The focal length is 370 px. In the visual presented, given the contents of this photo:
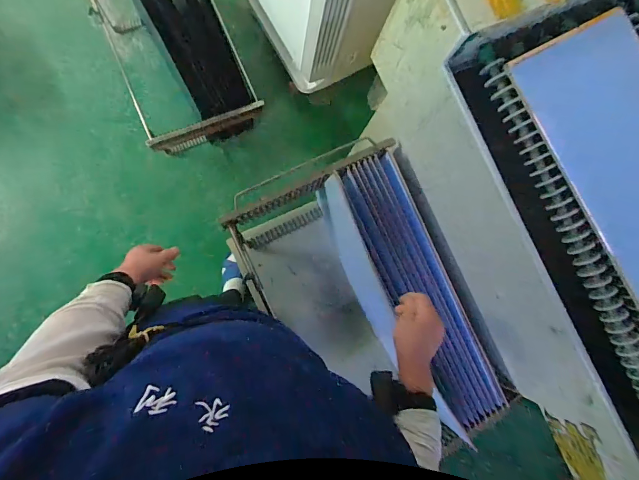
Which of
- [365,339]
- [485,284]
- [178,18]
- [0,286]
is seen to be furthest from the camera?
[0,286]

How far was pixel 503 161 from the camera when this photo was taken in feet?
2.188

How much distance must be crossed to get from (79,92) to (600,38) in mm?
1874

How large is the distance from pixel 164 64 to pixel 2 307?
118.5 cm

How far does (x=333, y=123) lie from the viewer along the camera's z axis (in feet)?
5.426

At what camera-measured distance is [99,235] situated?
157.3cm

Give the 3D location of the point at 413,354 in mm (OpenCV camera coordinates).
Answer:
(153, 185, 602)

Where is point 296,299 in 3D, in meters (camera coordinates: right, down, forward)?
(-0.065, 0.171, 1.065)

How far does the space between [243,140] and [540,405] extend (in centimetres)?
135.4

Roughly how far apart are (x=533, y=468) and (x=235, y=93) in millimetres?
1362

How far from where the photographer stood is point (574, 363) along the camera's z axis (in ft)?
1.971

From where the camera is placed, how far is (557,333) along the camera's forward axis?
2.022 feet

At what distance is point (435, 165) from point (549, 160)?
206mm

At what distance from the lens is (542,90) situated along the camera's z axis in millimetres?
1101

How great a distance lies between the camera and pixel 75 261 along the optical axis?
1.557 metres

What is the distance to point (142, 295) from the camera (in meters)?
0.586

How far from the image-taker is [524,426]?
787mm

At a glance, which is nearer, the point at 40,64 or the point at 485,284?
the point at 485,284

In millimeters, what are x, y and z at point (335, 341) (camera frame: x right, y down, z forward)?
(47, 290, 1063)

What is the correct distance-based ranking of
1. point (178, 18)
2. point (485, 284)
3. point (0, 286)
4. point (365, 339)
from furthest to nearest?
point (0, 286), point (178, 18), point (365, 339), point (485, 284)

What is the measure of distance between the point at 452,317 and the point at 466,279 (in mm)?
93

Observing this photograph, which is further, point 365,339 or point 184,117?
point 184,117

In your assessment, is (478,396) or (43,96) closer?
(478,396)
